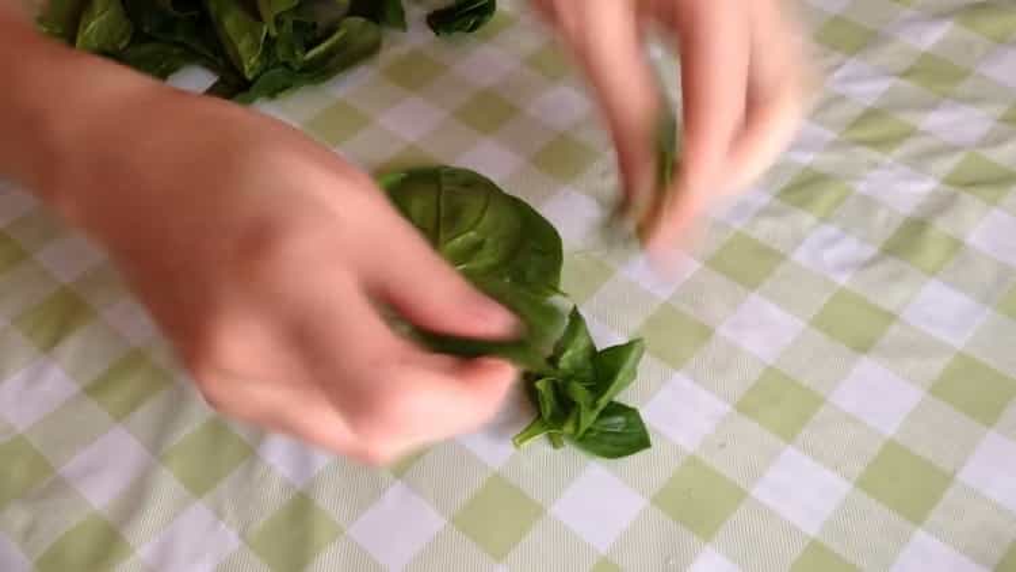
Measured along its longest side, the stack of leaves at <535, 297> is about 105 millimetres.
From the viewpoint of this photo, the stack of leaves at <535, 297> is 469 millimetres away.
